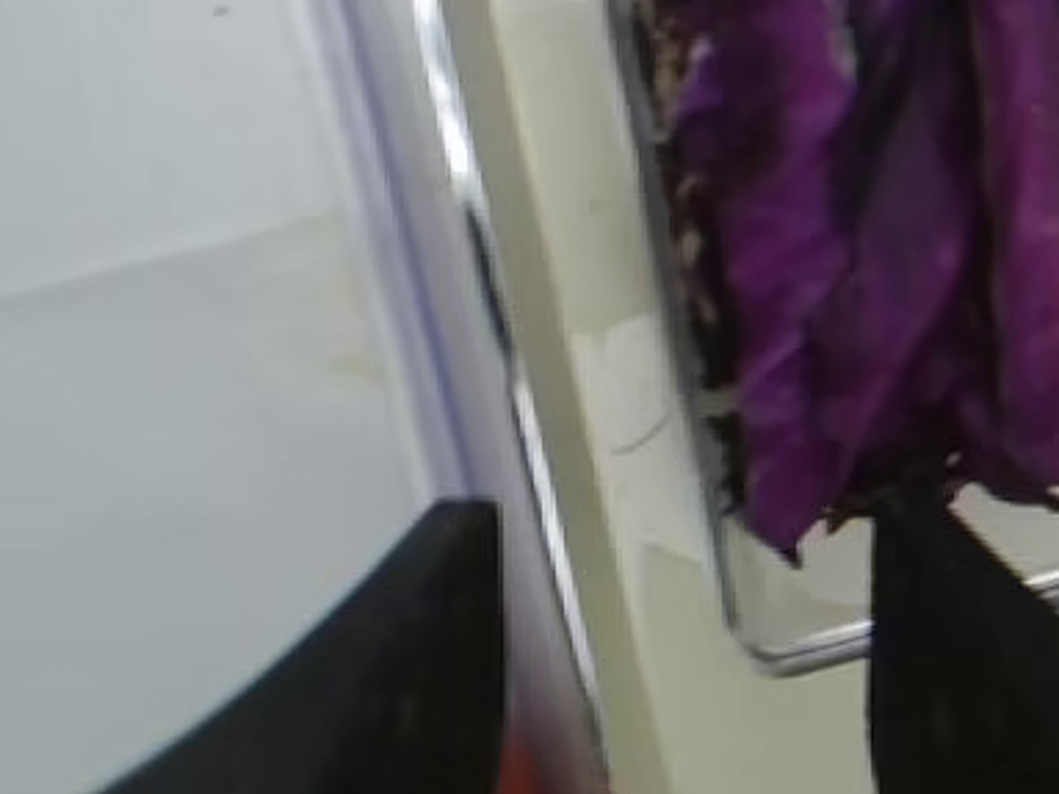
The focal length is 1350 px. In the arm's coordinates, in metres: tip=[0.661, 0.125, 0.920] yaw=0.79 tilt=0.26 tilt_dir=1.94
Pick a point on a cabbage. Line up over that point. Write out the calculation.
Cabbage: at (900, 183)
Spot straight below the gripper: (601, 341)
Gap right in the picture: about 0.046 m
Gap up in the picture: about 0.030 m
Picture right, in the arm's axes = (cos(yaw), sin(yaw)) = (cos(0.79), sin(0.79)) = (0.704, 0.710)
Picture up, in the arm's axes = (-sin(yaw), cos(yaw)) = (-0.710, 0.704)
Move = gap right * picture right + gap up * picture up = 0.046 * (0.704, 0.710) + 0.030 * (-0.710, 0.704) = (0.011, 0.054) m
Target = tip + move = (0.661, 0.125) + (0.011, 0.054) = (0.672, 0.179) m
Distance to move = sqrt(0.011^2 + 0.054^2) = 0.055 m
Lined up to begin with (within 0.02 m)? 0.055 >= 0.02, so no
